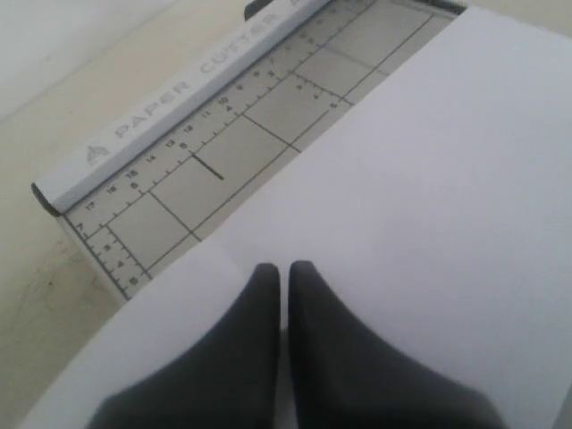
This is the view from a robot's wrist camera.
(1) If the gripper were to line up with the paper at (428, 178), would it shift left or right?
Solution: right
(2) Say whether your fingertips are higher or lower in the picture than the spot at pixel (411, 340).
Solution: higher
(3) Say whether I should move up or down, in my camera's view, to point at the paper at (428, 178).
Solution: up
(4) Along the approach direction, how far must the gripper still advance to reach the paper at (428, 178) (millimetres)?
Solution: 33 mm
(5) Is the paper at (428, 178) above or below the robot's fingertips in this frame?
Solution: above
